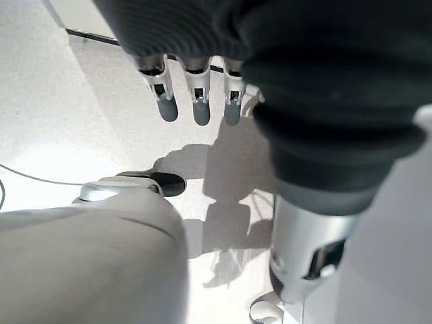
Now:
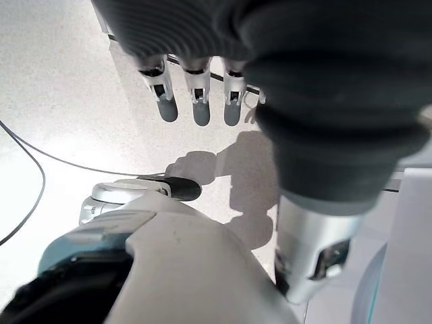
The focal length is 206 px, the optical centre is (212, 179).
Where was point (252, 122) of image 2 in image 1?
hidden
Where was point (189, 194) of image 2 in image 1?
[172, 190]
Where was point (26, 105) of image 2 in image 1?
out of view
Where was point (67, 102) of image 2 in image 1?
[32, 106]
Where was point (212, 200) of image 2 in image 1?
[200, 190]
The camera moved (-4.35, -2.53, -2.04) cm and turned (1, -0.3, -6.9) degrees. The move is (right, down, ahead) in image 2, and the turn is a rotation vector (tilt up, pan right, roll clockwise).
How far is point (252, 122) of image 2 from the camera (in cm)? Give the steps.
In image 1: hidden, so can't triangulate
Estimated depth: about 70.1 cm
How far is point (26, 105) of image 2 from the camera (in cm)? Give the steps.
In image 1: out of view, so can't triangulate
Estimated depth: about 53.8 cm
